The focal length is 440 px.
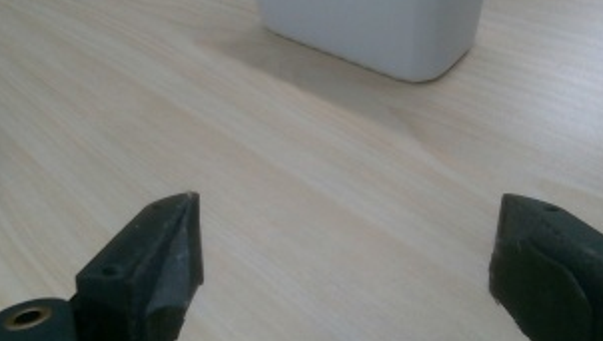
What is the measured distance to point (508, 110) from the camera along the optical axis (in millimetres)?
234

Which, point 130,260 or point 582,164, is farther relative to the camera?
point 582,164

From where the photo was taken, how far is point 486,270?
0.18m

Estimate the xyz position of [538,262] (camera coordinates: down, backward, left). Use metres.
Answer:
(0.017, -0.080, -0.045)

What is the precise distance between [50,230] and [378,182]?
0.17 metres

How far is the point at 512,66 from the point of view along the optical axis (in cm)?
25.7

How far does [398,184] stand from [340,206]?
0.03 meters

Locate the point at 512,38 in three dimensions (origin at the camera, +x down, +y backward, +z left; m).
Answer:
(-0.083, -0.275, -0.133)

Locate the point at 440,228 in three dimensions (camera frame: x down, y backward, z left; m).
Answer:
(0.026, -0.192, -0.062)

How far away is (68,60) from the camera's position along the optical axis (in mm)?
326

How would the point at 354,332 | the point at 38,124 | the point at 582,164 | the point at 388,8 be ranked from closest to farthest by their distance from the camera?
the point at 354,332 → the point at 582,164 → the point at 388,8 → the point at 38,124

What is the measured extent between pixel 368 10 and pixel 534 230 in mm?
183

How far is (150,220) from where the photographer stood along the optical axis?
84 mm

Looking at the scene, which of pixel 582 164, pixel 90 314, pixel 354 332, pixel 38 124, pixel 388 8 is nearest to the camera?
pixel 90 314

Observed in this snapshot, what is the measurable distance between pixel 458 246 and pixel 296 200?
0.254 feet

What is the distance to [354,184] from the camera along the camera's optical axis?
214 mm

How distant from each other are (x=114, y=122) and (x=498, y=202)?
0.22m

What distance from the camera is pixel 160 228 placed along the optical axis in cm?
8.1

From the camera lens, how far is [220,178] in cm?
22.8

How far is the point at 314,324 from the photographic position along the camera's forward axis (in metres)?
0.17

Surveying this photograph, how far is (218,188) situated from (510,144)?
0.492 feet

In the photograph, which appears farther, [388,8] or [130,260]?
[388,8]
